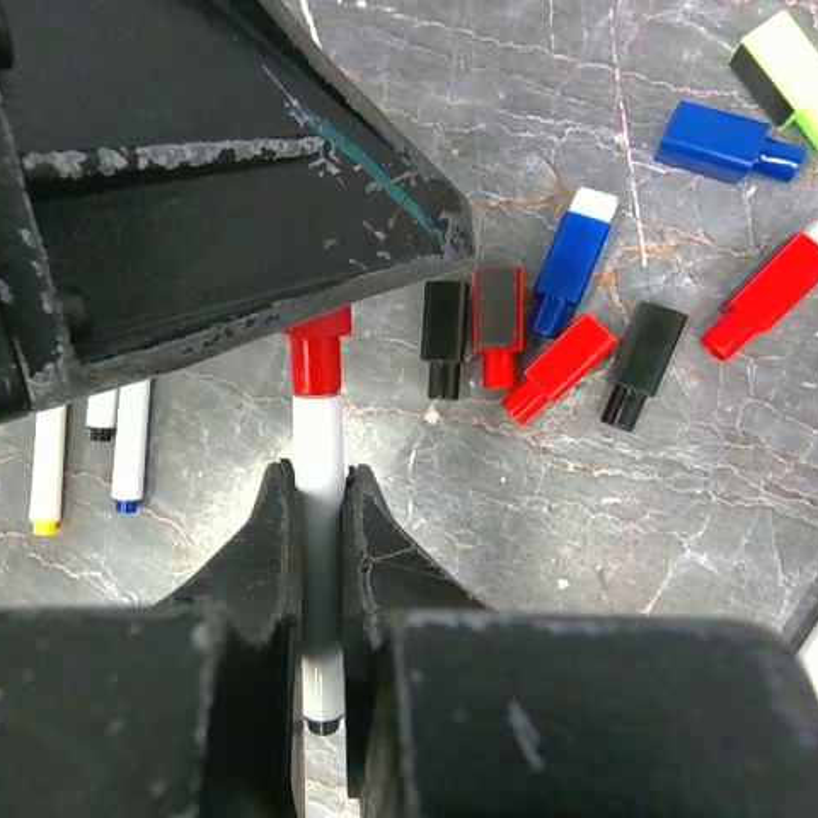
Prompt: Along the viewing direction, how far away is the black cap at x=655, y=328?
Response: Approximately 17.0 cm

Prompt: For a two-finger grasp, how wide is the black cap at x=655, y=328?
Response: Approximately 1.2 cm

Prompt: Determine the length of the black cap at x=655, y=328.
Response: Approximately 3.3 cm

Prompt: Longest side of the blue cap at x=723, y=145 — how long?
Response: Approximately 3.3 cm

